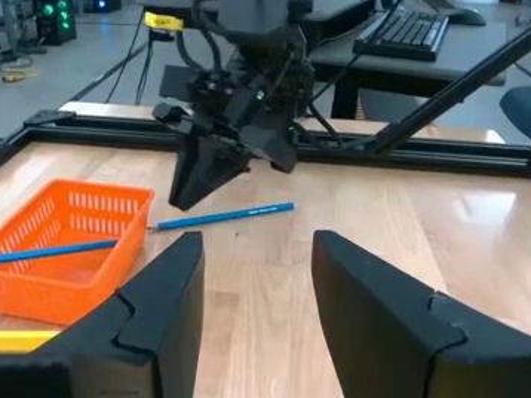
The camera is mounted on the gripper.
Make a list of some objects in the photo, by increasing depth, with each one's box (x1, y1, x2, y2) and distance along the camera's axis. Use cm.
black keyboard: [353, 10, 449, 61], 97.2 cm
black computer mouse: [442, 7, 487, 27], 123.6 cm

